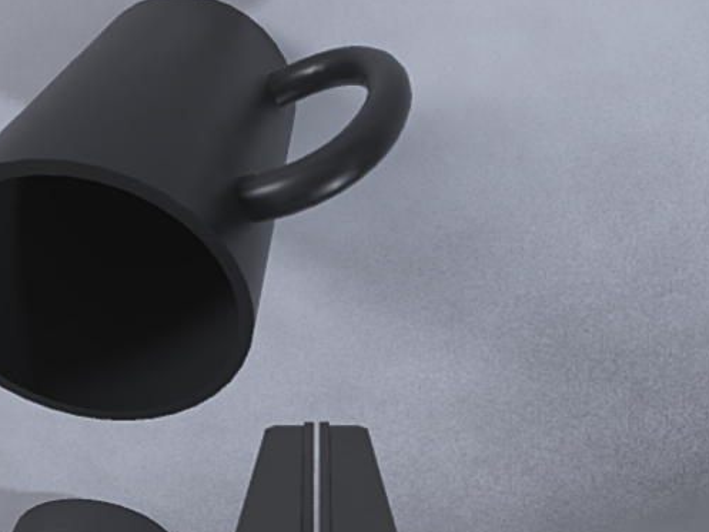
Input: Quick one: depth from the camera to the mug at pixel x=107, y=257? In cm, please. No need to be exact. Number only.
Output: 18
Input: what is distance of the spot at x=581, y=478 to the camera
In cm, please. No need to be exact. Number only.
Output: 32
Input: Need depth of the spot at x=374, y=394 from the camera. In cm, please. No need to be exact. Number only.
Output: 29
